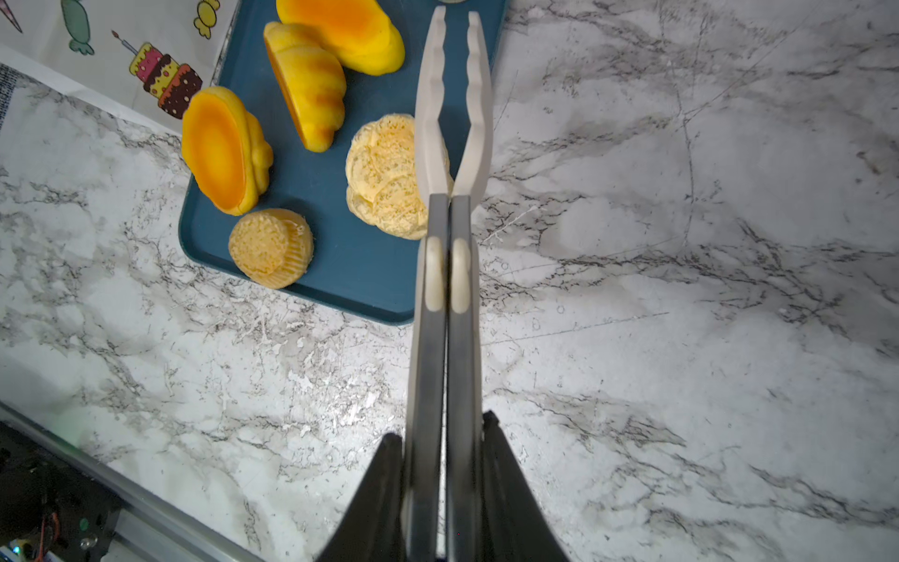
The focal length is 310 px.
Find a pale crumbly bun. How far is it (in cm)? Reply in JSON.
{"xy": [269, 244], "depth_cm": 25.7}
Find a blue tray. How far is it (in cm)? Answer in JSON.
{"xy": [360, 276], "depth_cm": 28.0}
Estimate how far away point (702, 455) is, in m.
0.219
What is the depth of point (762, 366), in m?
0.216
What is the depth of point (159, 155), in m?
0.348
